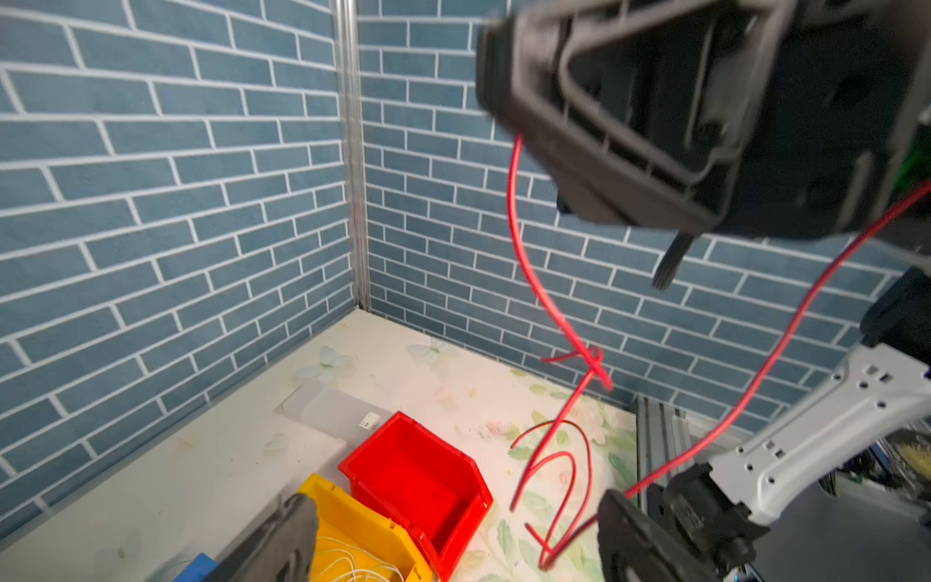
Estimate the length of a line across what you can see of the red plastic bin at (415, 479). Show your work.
Physical size ≈ 17.9 cm
Edges: (369, 438), (473, 534)
Size in the image = sqrt((473 - 369)^2 + (534 - 438)^2) = 142 px
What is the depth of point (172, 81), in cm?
42.0
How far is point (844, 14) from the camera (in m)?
0.071
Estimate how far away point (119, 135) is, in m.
0.390
